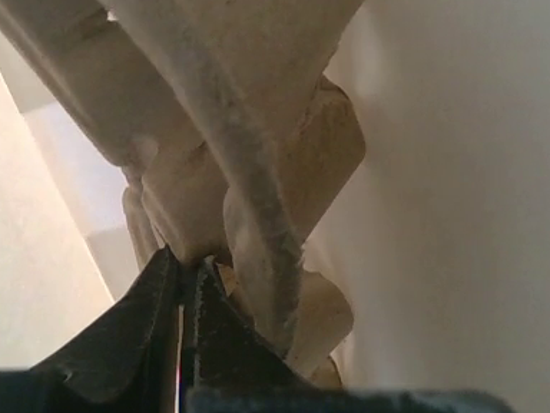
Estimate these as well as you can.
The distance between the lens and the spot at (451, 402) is 0.036 metres.
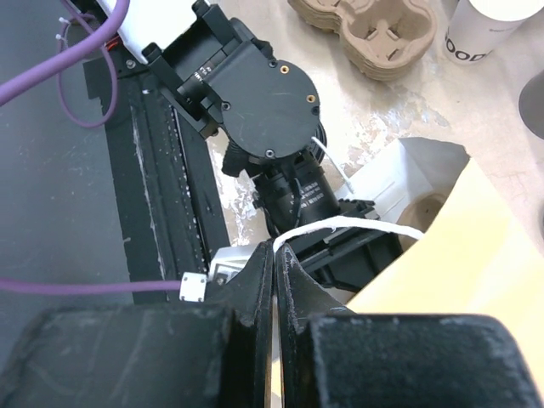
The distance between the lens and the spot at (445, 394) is 0.029 metres.
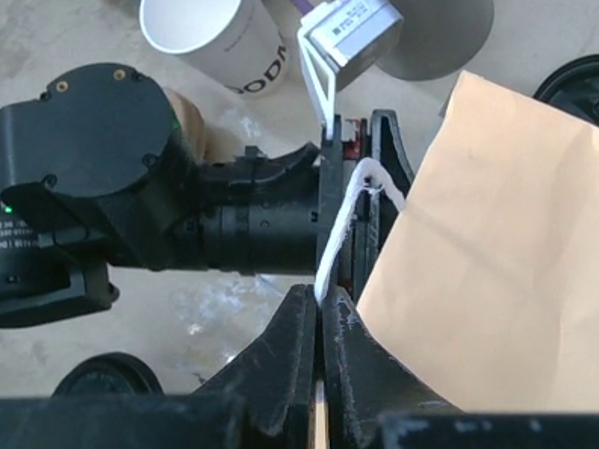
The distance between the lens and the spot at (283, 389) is 0.082 metres.
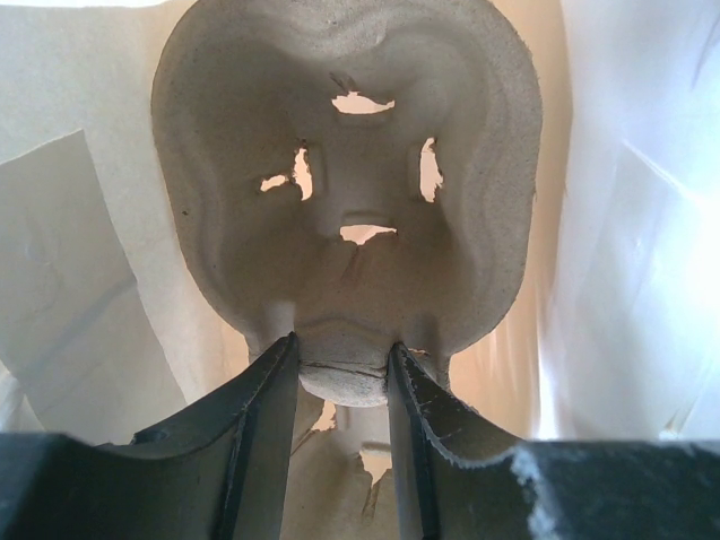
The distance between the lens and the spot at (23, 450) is 0.033 metres.
